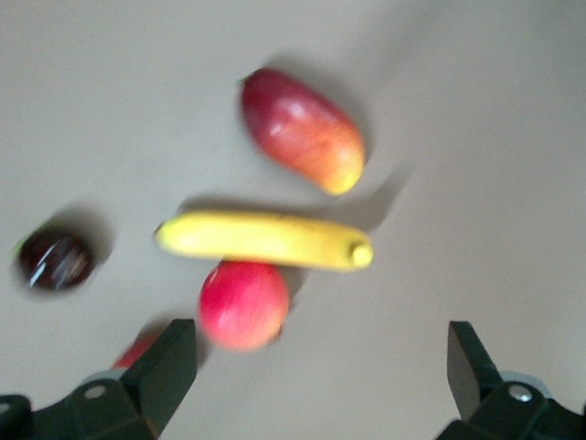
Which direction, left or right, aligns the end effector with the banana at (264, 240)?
Left.

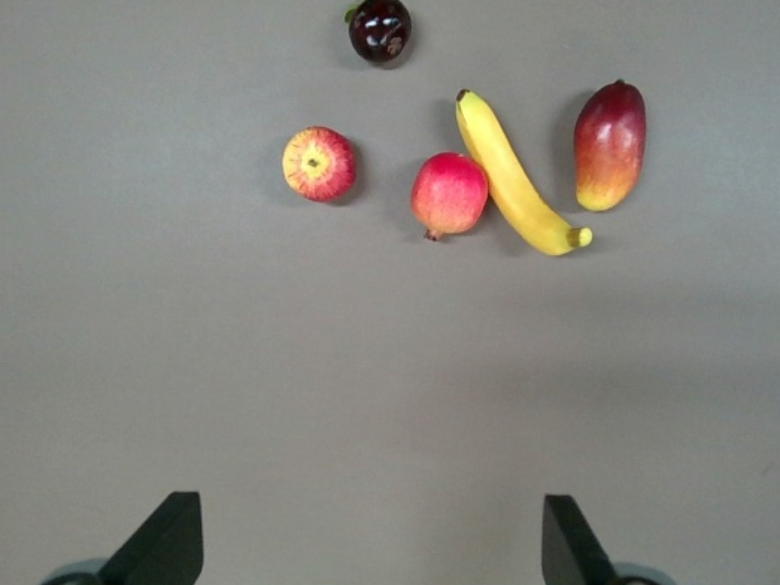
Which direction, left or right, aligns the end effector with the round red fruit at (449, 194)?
Right.

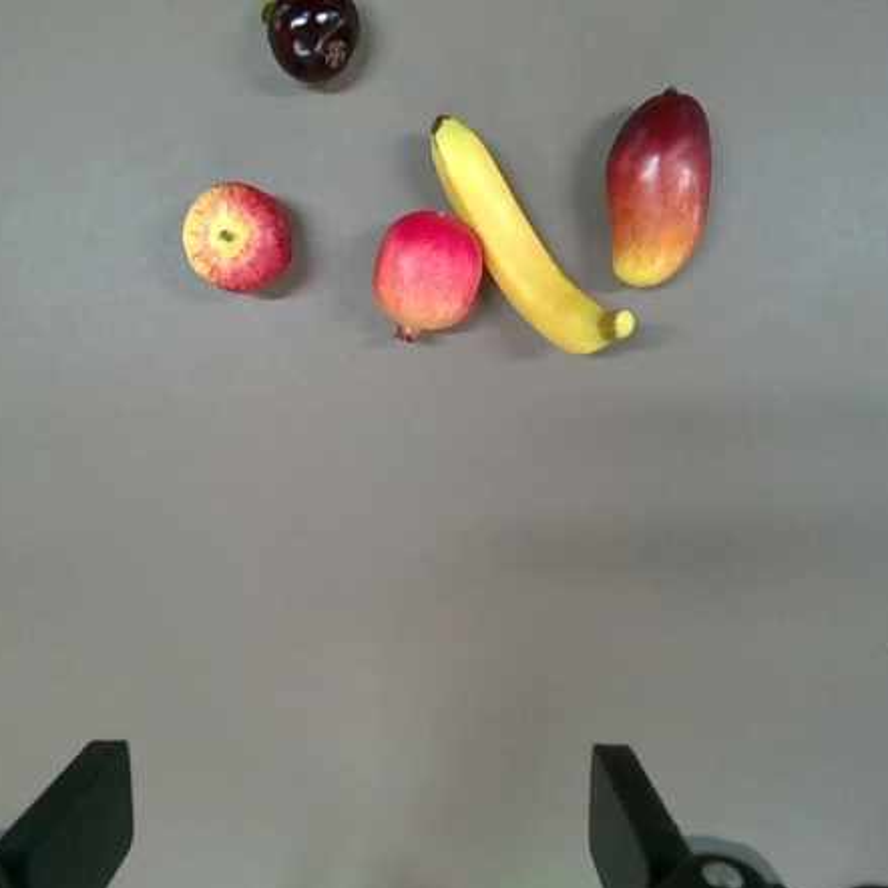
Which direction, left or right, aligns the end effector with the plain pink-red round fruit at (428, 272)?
Right.

